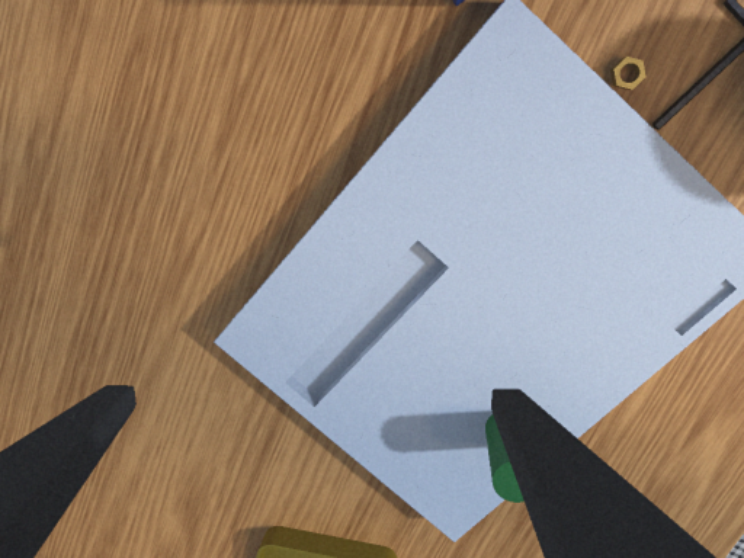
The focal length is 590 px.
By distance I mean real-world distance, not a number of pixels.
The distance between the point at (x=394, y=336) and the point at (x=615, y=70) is 16.2 cm.
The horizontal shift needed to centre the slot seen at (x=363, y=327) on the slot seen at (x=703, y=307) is 16.2 cm.
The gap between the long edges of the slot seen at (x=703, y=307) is 0.7 cm.
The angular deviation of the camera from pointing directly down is 17°.
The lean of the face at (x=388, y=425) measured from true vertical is 90°.
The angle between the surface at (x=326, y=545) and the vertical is 0°.
